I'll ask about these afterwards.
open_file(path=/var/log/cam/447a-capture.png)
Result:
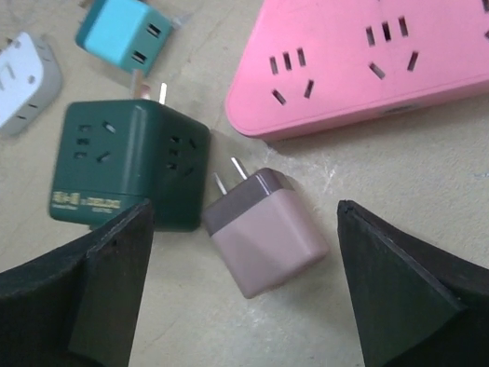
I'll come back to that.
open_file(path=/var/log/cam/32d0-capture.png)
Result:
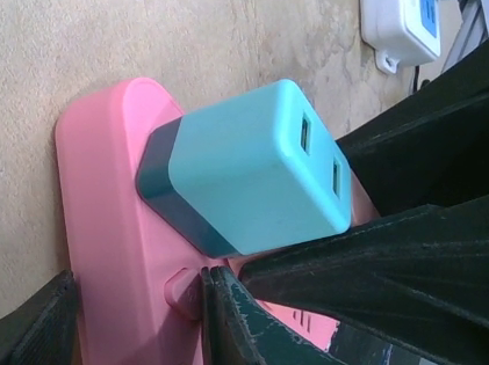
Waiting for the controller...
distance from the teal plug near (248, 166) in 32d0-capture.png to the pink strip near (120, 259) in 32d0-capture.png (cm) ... 4.5
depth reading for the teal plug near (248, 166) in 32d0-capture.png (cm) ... 11.6
